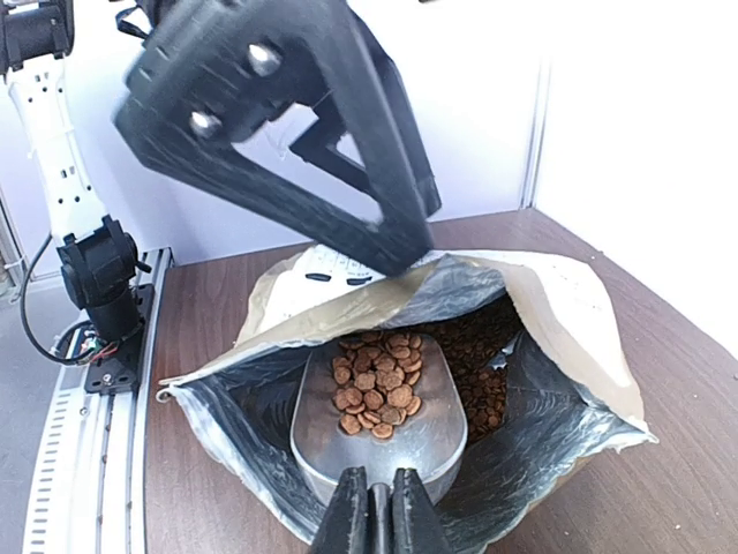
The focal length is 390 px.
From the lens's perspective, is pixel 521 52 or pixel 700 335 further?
pixel 521 52

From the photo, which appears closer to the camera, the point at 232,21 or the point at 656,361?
the point at 232,21

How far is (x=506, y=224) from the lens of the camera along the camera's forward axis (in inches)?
27.11

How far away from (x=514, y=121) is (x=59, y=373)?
86.0cm

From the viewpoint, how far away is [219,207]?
23.82 inches

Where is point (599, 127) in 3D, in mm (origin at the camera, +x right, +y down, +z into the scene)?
(401, -263, 588)

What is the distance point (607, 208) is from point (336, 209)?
678 millimetres

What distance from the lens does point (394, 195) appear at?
95mm

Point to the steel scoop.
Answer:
[437, 446]

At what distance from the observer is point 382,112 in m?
0.09

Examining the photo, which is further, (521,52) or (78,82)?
(521,52)

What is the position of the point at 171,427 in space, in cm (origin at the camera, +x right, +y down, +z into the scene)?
(-19.4, 14.5, 31.9)

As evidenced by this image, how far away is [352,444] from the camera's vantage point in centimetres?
12.8

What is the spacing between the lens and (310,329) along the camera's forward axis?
0.14 meters

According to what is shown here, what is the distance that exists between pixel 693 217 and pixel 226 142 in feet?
2.06

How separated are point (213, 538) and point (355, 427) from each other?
0.21 meters

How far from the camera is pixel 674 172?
0.47m

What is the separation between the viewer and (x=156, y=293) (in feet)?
1.63

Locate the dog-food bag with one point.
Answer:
[566, 322]
